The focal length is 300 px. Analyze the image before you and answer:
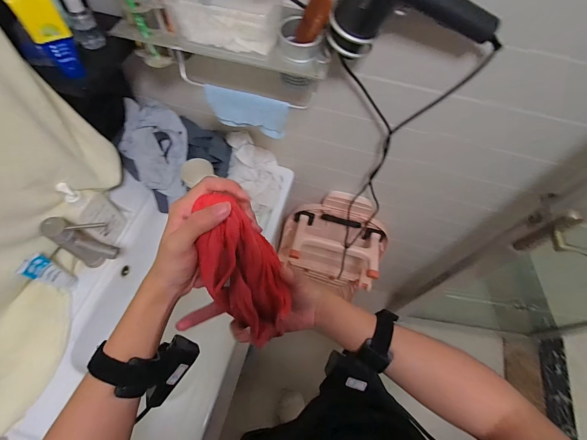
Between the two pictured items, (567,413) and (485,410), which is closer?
(485,410)

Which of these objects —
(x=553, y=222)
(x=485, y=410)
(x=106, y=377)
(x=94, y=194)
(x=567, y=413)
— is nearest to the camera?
(x=106, y=377)

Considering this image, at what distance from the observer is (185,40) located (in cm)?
51.1

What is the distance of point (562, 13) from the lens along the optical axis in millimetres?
562

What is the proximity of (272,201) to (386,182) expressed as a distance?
1.859ft

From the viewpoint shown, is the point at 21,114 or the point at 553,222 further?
the point at 553,222

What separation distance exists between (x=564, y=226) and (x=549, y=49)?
35.3 cm

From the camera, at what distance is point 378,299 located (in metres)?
1.408

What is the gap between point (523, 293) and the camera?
1.392 meters

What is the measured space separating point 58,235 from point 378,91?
0.764 m

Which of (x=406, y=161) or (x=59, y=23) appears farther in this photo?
(x=406, y=161)

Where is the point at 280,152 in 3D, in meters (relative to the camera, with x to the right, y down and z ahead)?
(-0.036, -0.189, 0.841)

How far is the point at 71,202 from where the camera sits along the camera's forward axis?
0.626 metres

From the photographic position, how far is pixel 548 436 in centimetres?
27.9

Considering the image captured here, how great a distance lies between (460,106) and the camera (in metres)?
0.835

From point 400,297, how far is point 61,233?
1.226 metres

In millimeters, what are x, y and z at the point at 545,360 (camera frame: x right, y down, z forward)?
(1144, 638, 1357)

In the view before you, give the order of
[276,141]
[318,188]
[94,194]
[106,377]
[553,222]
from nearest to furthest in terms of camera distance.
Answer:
[106,377]
[553,222]
[94,194]
[276,141]
[318,188]

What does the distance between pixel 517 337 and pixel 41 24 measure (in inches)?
71.20

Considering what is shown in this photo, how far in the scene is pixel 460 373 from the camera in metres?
0.339

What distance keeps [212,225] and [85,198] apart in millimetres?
544

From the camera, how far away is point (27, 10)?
42.4 cm

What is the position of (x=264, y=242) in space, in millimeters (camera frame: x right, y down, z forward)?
(-32, 25, 324)
